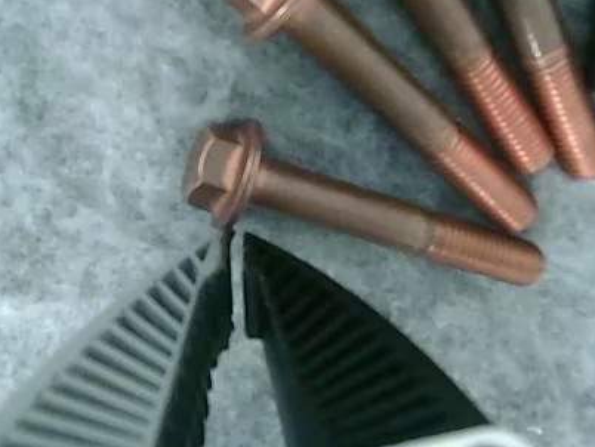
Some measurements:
depth difference (the spot at (128,9) farther than the spot at (425,434)): 3 cm
depth reading for the spot at (144,185): 12 cm
measured depth of the spot at (123,256): 13 cm
